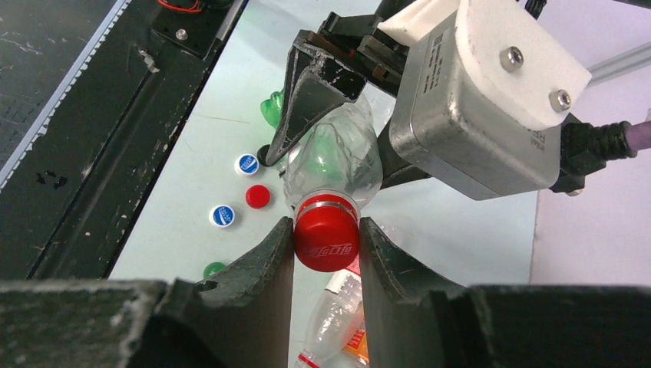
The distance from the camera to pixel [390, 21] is 11.6 cm.
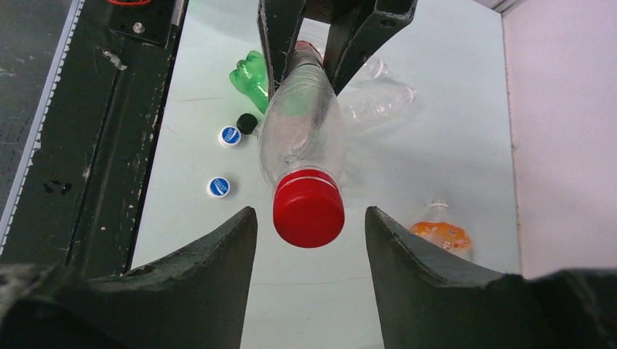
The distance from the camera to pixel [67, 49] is 39.7 cm.
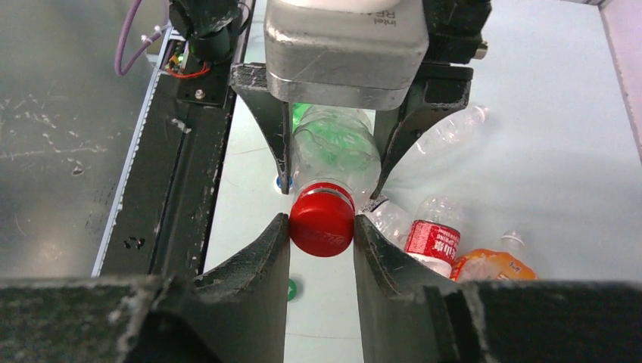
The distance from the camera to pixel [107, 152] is 45.9 cm.
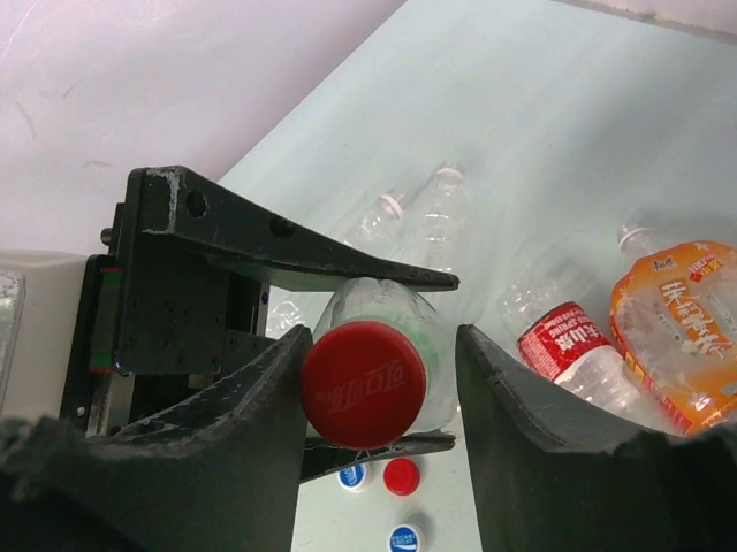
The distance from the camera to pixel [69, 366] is 13.8 cm.
